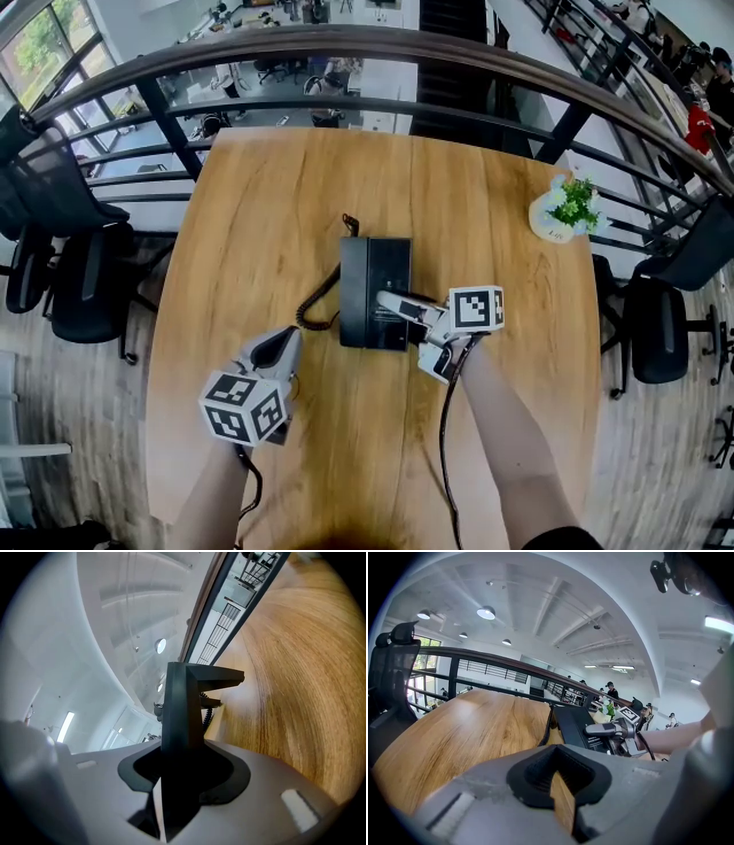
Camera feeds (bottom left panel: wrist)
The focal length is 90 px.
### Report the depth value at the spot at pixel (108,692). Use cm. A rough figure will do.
222 centimeters

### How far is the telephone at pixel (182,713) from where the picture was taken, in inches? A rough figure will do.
3 inches

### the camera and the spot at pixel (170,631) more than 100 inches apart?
Yes

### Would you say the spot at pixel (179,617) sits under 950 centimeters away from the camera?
Yes

